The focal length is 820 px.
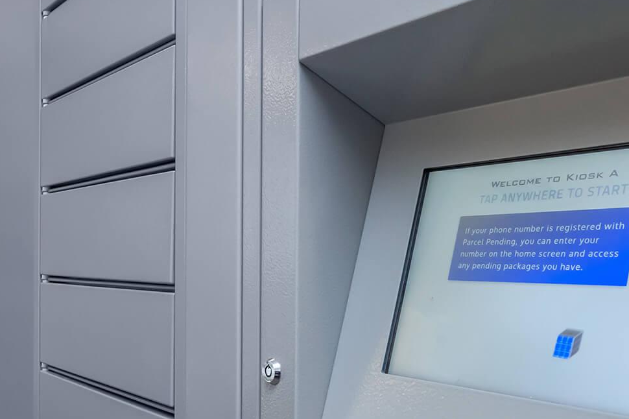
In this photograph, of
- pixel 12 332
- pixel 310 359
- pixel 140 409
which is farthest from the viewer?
pixel 12 332

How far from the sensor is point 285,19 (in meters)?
0.79

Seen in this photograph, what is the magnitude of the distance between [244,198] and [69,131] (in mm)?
514

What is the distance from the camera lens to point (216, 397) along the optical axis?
2.80 ft

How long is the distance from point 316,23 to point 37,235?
76 centimetres

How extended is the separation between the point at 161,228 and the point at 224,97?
0.67ft

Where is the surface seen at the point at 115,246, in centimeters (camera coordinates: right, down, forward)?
(-27, 5, 108)

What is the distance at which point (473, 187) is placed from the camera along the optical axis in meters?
0.72

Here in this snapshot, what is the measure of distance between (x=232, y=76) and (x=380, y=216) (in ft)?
0.69

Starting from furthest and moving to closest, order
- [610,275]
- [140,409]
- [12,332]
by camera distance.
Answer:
[12,332] > [140,409] > [610,275]

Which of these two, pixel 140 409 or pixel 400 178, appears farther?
pixel 140 409

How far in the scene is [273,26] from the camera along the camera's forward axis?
0.81 meters

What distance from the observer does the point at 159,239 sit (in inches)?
38.5

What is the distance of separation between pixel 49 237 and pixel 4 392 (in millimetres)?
1240

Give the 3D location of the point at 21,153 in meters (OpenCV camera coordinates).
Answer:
(-0.89, -0.17, 2.39)

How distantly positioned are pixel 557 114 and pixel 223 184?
1.07 ft

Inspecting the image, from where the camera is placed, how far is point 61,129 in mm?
1248

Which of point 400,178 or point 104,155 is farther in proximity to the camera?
point 104,155

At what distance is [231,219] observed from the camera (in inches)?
33.0

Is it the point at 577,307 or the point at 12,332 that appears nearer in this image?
the point at 577,307

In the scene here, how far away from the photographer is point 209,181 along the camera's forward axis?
34.5 inches

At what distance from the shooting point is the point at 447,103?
2.53 ft

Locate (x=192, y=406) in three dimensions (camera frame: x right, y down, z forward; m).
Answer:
(-0.14, 0.22, 0.89)
